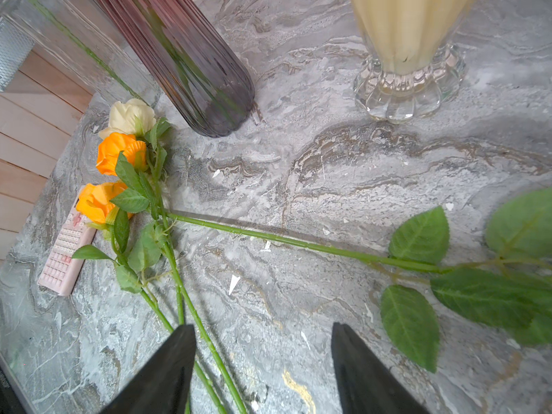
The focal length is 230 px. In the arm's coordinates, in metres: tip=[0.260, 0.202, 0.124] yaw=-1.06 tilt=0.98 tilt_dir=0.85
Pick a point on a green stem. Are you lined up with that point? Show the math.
Green stem: at (205, 380)
Where the gripper would land, going straight down: (327, 328)
Offset right in the picture ≈ -0.112 m
Offset up in the picture ≈ -0.042 m
Picture right, in the arm's axes = (cos(yaw), sin(yaw)) = (cos(-1.06), sin(-1.06)) = (0.489, -0.872)
Picture up, in the arm's axes = (-sin(yaw), cos(yaw)) = (0.872, 0.489)
Move = offset right × picture right + offset up × picture up = -0.112 × (0.489, -0.872) + (-0.042) × (0.872, 0.489) = (-0.091, 0.077) m
Goal = tip + move = (0.260, 0.202) + (-0.091, 0.077) = (0.169, 0.279) m
Length of the move = √((-0.091)² + 0.077²) = 0.119 m
Lined up (within 0.02 m)? 0.119 ≥ 0.02, so no
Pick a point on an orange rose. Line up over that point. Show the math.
Orange rose: at (118, 143)
Where the gripper would land, going straight down: (327, 328)
Offset right in the picture ≈ -0.249 m
Offset up in the picture ≈ 0.207 m
Picture right, in the arm's axes = (cos(yaw), sin(yaw)) = (cos(-1.06), sin(-1.06)) = (0.489, -0.872)
Picture up, in the arm's axes = (-sin(yaw), cos(yaw)) = (0.872, 0.489)
Move = offset right × picture right + offset up × picture up = -0.249 × (0.489, -0.872) + 0.207 × (0.872, 0.489) = (0.059, 0.318) m
Goal = tip + move = (0.260, 0.202) + (0.059, 0.318) = (0.319, 0.520) m
Length of the move = √(0.059² + 0.318²) = 0.323 m
Lined up to begin with (within 0.02 m)? 0.323 ≥ 0.02, so no
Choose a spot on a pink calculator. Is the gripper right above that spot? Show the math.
Pink calculator: at (60, 270)
Where the gripper would land, going straight down: (327, 328)
Offset right in the picture ≈ -0.393 m
Offset up in the picture ≈ 0.063 m
Picture right, in the arm's axes = (cos(yaw), sin(yaw)) = (cos(-1.06), sin(-1.06)) = (0.489, -0.872)
Picture up, in the arm's axes = (-sin(yaw), cos(yaw)) = (0.872, 0.489)
Move = offset right × picture right + offset up × picture up = -0.393 × (0.489, -0.872) + 0.063 × (0.872, 0.489) = (-0.137, 0.374) m
Goal = tip + move = (0.260, 0.202) + (-0.137, 0.374) = (0.123, 0.576) m
Length of the move = √((-0.137)² + 0.374²) = 0.398 m
Lined up (within 0.02 m)? 0.398 ≥ 0.02, so no
